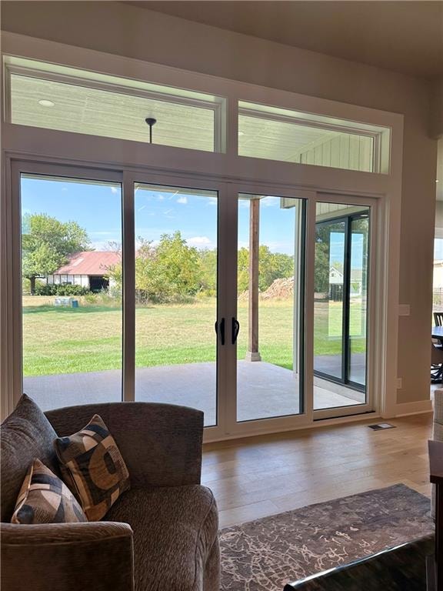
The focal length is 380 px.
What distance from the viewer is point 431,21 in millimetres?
3086

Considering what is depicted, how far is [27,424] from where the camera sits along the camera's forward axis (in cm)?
138

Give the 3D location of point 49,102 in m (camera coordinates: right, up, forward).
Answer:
(-1.30, 1.46, 2.85)

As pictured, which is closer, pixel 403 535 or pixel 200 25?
pixel 403 535

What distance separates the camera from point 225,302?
339 cm

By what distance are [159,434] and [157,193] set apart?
2117 mm

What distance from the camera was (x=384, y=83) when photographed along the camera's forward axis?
3.88 meters

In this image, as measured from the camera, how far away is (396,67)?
3799 millimetres

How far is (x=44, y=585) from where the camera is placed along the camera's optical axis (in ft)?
2.95

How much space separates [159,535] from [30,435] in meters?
0.58

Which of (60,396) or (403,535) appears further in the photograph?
(60,396)

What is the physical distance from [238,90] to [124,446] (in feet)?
9.84

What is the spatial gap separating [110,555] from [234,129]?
319 cm

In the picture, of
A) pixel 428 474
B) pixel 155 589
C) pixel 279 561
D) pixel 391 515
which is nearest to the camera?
pixel 155 589

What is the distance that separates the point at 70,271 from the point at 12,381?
0.91 m

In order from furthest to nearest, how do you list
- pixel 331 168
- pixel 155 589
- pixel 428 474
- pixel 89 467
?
pixel 331 168
pixel 428 474
pixel 89 467
pixel 155 589

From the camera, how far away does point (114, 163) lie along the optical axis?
2943 mm

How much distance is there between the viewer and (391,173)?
3934mm

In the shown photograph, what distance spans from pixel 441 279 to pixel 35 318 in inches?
370

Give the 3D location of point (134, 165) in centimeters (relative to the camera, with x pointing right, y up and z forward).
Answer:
(-70, 104, 301)

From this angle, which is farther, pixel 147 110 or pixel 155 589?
pixel 147 110

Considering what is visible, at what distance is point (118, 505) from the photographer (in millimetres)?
1471

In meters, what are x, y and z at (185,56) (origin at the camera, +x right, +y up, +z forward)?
(-0.30, 1.98, 3.11)
